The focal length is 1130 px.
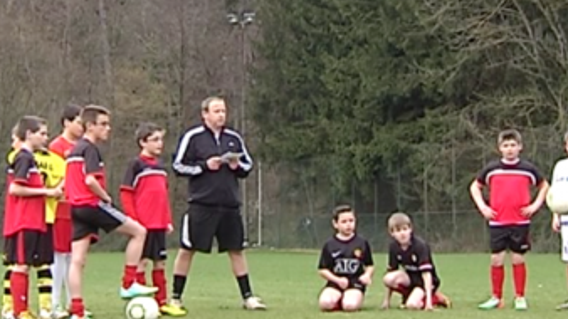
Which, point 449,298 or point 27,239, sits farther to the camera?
point 449,298

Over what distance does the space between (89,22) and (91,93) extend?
453 cm

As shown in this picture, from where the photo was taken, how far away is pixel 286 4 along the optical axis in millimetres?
43114

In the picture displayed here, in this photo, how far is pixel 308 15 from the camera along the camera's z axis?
41986 mm

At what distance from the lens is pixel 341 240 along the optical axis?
36.4ft

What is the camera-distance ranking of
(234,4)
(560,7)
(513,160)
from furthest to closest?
(234,4) → (560,7) → (513,160)

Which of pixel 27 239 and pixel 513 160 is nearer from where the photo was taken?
pixel 27 239

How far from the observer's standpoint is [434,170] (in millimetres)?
35712

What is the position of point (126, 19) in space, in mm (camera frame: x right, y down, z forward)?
(-6781, -6057, 48613)

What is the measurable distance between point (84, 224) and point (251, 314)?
5.73ft

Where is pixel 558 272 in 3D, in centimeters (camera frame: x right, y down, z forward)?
(466, 192, 1905)

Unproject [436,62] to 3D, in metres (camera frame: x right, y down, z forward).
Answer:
(5.06, -3.22, 37.40)

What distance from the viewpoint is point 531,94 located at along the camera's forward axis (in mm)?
35105

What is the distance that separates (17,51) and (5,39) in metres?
0.66

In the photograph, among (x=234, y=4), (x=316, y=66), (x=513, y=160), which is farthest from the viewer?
(x=234, y=4)

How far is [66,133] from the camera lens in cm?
1031

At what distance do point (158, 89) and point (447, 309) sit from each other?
3667 cm

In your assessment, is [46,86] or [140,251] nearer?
[140,251]

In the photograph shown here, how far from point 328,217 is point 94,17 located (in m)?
16.9

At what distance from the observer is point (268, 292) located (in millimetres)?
14414

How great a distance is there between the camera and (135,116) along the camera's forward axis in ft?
152

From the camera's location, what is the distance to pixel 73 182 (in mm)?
9706

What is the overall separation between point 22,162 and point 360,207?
30.2 metres
